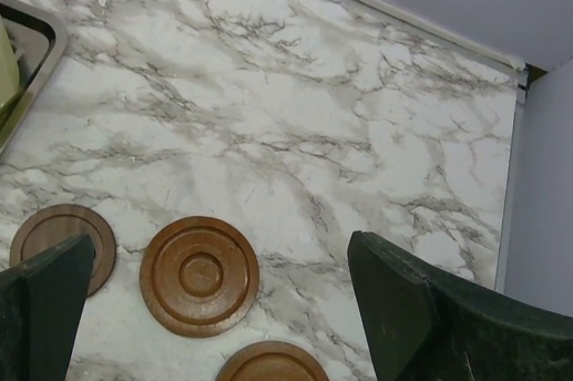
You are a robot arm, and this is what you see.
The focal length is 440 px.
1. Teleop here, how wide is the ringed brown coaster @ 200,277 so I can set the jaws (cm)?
10.8 centimeters
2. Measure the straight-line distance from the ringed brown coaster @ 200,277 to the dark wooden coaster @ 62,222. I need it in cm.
13.4 centimeters
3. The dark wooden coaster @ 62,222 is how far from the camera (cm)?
39.3 centimeters
